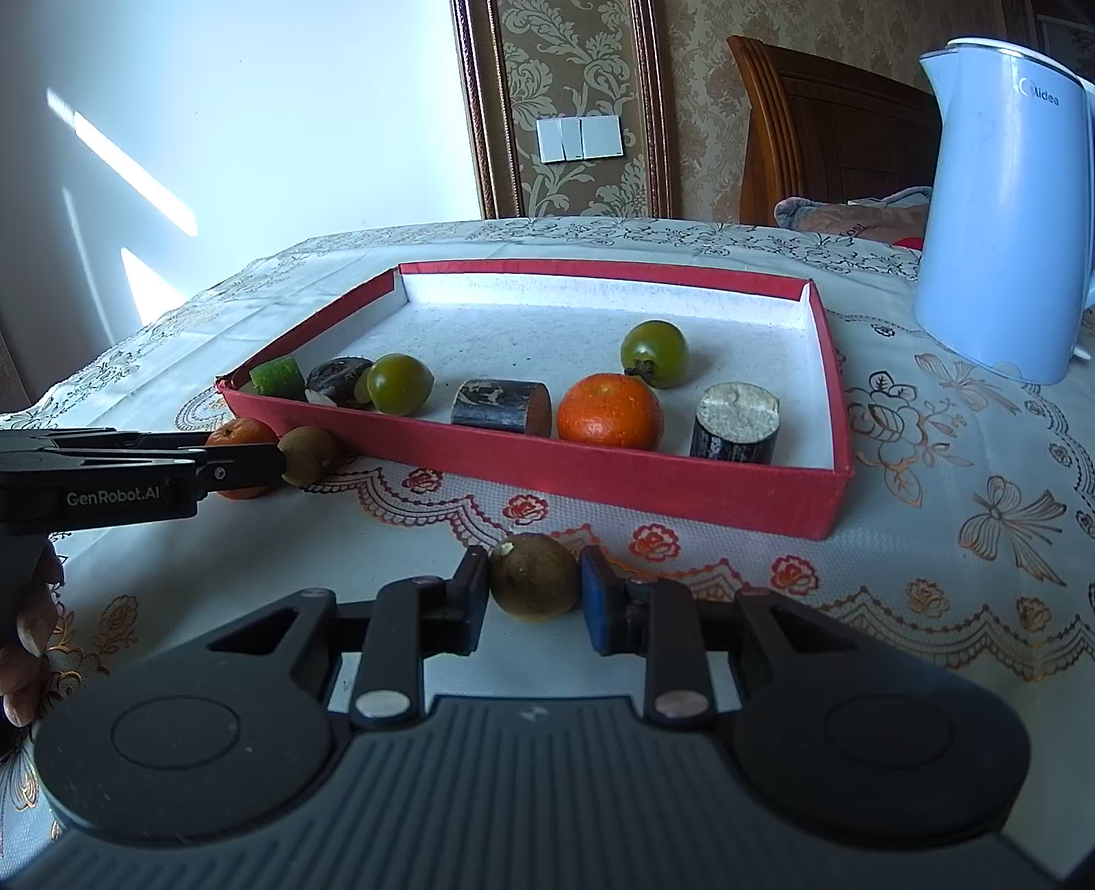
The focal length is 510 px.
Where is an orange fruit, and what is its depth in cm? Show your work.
Location: (606, 409)
Edges: (559, 404), (661, 414)
Size in pixels = √((661 − 559)² + (414 − 404)²) = 102 px
Actual size ≈ 4.1 cm
Depth = focal length × actual size / size in pixels = 510 × 4.1 / 102 = 20.5 cm
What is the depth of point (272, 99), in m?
0.732
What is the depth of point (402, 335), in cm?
35.7
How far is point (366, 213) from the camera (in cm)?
91.5
